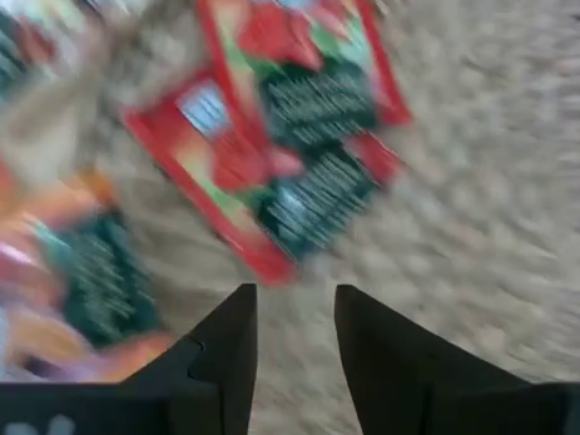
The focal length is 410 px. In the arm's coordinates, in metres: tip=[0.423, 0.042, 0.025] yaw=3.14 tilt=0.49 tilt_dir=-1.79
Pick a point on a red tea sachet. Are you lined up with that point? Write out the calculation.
Red tea sachet: pixel (302, 67)
Going straight down, the gripper lands at: (278, 292)
Gap right in the image ~ 0.007 m
Gap up in the image ~ 0.077 m
Image right, in the arm's axes = (cos(yaw), sin(yaw)) = (cos(3.14), sin(3.14)) = (-1.000, 0.002)
Image up, in the arm's axes = (-sin(yaw), cos(yaw)) = (-0.002, -1.000)
Move = gap right * image right + gap up * image up = 0.007 * (-1.000, 0.002) + 0.077 * (-0.002, -1.000) = (-0.007, -0.077) m
Goal = tip + move = (0.423, 0.042) + (-0.007, -0.077) = (0.416, -0.035) m
Length of the move = sqrt((-0.007)**2 + (-0.077)**2) = 0.077 m
Lined up (within 0.02 m)? 0.077 >= 0.02, so no
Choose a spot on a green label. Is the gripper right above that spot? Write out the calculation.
Green label: pixel (320, 107)
Going straight down, the gripper lands at: (278, 292)
Gap right in the image ~ 0.014 m
Gap up in the image ~ 0.063 m
Image right, in the arm's axes = (cos(yaw), sin(yaw)) = (cos(3.14), sin(3.14)) = (-1.000, 0.002)
Image up, in the arm's axes = (-sin(yaw), cos(yaw)) = (-0.002, -1.000)
Move = gap right * image right + gap up * image up = 0.014 * (-1.000, 0.002) + 0.063 * (-0.002, -1.000) = (-0.014, -0.063) m
Goal = tip + move = (0.423, 0.042) + (-0.014, -0.063) = (0.409, -0.021) m
Length of the move = sqrt((-0.014)**2 + (-0.063)**2) = 0.065 m
Lined up (within 0.02 m)? 0.065 >= 0.02, so no
